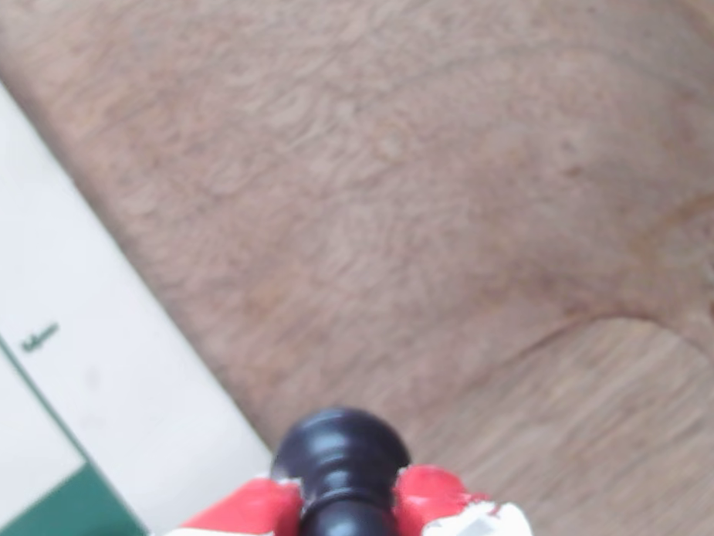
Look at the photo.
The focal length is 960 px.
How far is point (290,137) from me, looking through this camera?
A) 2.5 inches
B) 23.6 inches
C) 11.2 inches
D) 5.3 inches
D

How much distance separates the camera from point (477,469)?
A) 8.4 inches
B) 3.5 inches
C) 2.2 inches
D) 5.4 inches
D

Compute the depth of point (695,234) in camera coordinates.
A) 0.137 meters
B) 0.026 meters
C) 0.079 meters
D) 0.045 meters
A

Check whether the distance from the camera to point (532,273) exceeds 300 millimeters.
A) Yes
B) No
B

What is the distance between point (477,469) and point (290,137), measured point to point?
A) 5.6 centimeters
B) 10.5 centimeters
A

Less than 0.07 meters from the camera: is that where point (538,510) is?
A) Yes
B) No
B

